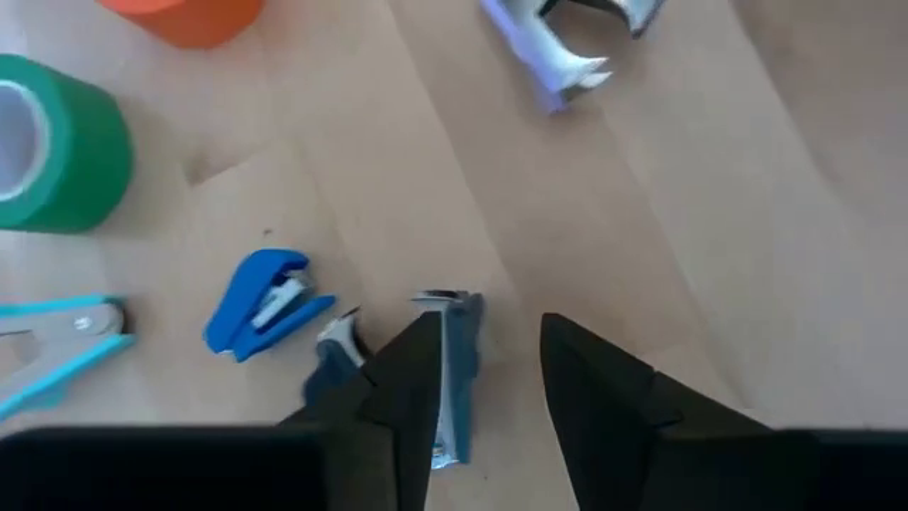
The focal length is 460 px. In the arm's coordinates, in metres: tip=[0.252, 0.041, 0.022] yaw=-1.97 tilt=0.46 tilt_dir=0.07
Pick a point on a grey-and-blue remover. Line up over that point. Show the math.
Grey-and-blue remover: at (453, 372)
Where the gripper would land: (511, 317)
Offset right in the image ≈ -0.015 m
Offset up in the image ≈ -0.014 m
Image right, in the arm's axes = (cos(yaw), sin(yaw)) = (cos(-1.97), sin(-1.97)) = (-0.389, -0.921)
Image up, in the arm's axes = (-sin(yaw), cos(yaw)) = (0.921, -0.389)
Move = offset right × image right + offset up × image up = -0.015 × (-0.389, -0.921) + (-0.014) × (0.921, -0.389) = (-0.007, 0.019) m
Target = tip + move = (0.252, 0.041) + (-0.007, 0.019) = (0.245, 0.060) m
Length of the move = √((-0.007)² + 0.019²) = 0.02025 m
Lined up before the move (within 0.02 m)? 0.02025 ≥ 0.02, so no
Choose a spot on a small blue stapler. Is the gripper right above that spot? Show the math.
Small blue stapler: at (263, 301)
Where the gripper would land: (511, 317)
Offset right in the image ≈ -0.078 m
Offset up in the image ≈ 0.005 m
Image right, in the arm's axes = (cos(yaw), sin(yaw)) = (cos(-1.97), sin(-1.97)) = (-0.389, -0.921)
Image up, in the arm's axes = (-sin(yaw), cos(yaw)) = (0.921, -0.389)
Move = offset right × image right + offset up × image up = -0.078 × (-0.389, -0.921) + 0.005 × (0.921, -0.389) = (0.035, 0.070) m
Target = tip + move = (0.252, 0.041) + (0.035, 0.070) = (0.287, 0.111) m
Length of the move = √(0.035² + 0.070²) = 0.078 m
Lined up (within 0.02 m)? 0.078 ≥ 0.02, so no
